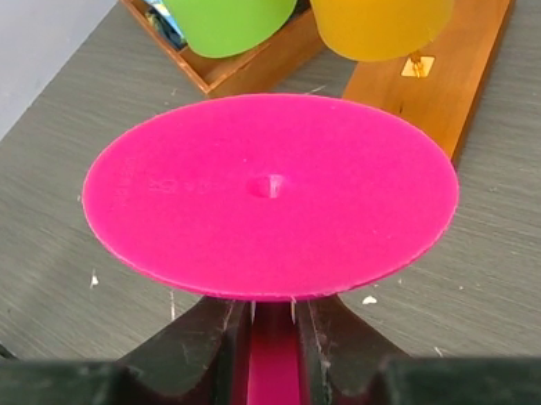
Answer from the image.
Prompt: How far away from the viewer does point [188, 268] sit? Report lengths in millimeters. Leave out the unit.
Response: 90

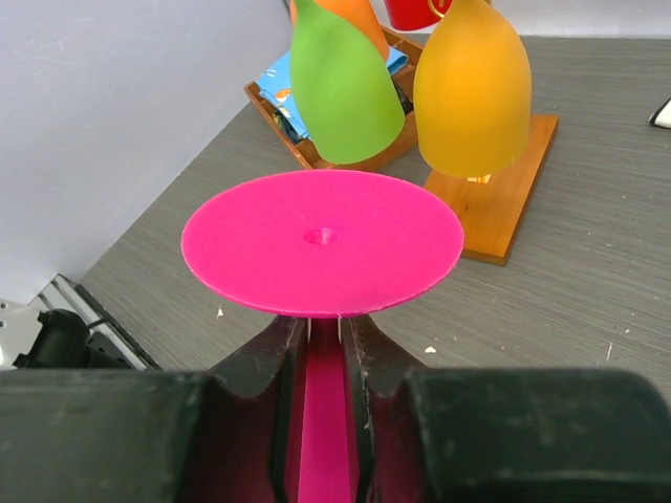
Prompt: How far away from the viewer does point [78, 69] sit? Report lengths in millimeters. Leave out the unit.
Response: 654

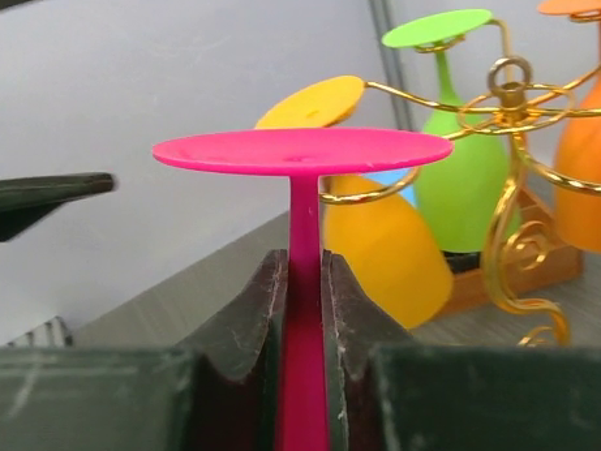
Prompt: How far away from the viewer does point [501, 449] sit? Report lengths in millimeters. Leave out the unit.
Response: 31

